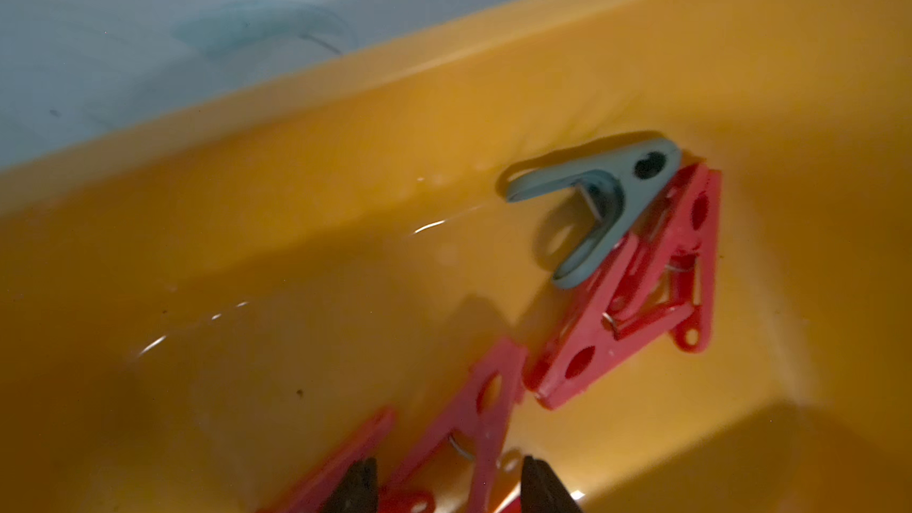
You point straight at the red clothespin @ (603, 333) after moving 0.05 m to the right and 0.02 m up.
